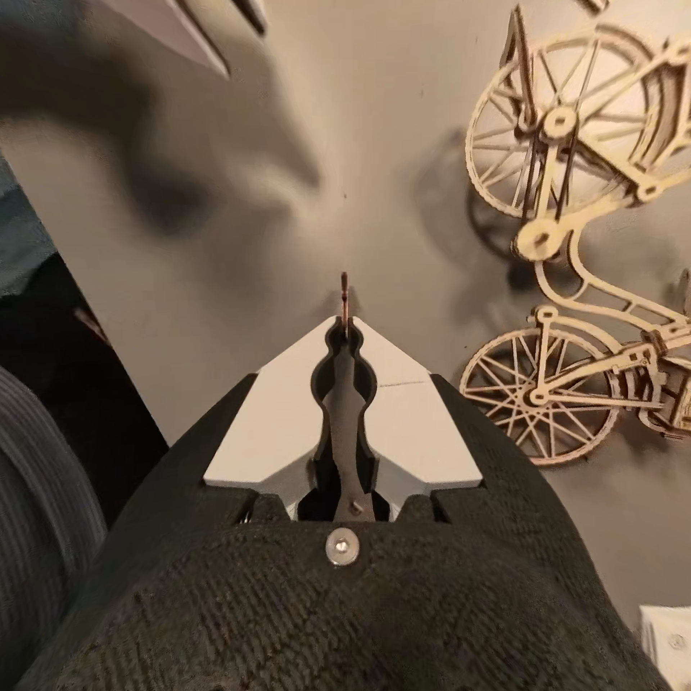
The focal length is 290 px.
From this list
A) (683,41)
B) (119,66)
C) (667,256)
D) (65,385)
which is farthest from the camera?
(65,385)

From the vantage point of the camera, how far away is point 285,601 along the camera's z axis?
0.044 metres

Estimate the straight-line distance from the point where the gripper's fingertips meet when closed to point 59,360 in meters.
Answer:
0.257

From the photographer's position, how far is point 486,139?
5.94 inches

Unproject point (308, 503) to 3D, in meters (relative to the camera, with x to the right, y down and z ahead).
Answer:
(-0.020, 0.086, 0.157)

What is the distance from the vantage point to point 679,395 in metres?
0.109

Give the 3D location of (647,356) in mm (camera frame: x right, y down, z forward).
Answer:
(125, 5, 120)

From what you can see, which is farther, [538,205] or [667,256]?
[667,256]

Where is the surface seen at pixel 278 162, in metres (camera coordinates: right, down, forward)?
(-0.037, -0.100, 0.159)

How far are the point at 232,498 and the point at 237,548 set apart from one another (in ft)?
0.042

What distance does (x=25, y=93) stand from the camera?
16.9cm

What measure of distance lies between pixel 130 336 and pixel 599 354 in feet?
0.778

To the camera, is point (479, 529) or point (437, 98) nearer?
point (479, 529)

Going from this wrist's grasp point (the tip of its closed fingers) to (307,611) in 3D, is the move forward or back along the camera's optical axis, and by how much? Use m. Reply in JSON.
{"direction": "back", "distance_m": 0.110}

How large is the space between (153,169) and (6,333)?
210 millimetres

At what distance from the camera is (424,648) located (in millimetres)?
40

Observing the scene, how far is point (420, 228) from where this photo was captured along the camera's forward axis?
153 mm

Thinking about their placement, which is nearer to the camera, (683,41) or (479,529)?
(479,529)

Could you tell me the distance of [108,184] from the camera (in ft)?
0.545

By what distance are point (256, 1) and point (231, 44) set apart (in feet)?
0.257

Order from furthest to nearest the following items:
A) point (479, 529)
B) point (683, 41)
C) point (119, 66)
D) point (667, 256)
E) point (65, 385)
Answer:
1. point (65, 385)
2. point (119, 66)
3. point (667, 256)
4. point (683, 41)
5. point (479, 529)

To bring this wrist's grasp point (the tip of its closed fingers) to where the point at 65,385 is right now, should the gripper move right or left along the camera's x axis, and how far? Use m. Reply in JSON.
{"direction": "left", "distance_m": 0.226}

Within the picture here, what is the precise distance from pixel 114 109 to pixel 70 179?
47 mm

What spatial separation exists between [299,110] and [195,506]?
188 mm

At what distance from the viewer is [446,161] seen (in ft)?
0.498

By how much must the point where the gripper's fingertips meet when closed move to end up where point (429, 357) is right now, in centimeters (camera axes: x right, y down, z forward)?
(4.4, 2.0, -0.1)

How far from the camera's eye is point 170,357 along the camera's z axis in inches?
6.44
